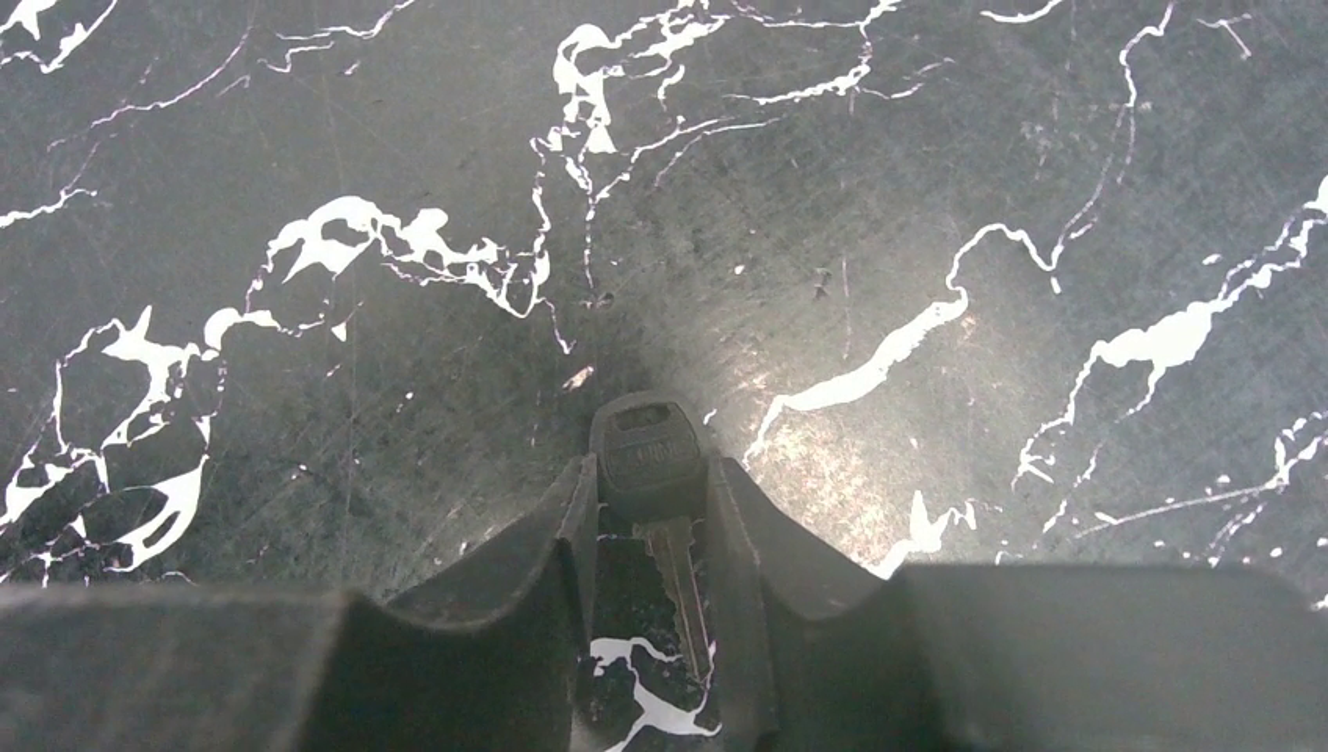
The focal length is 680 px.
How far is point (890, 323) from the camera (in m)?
0.156
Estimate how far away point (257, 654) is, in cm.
3.3
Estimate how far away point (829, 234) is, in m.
0.157
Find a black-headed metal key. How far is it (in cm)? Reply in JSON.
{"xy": [647, 442], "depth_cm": 14.7}
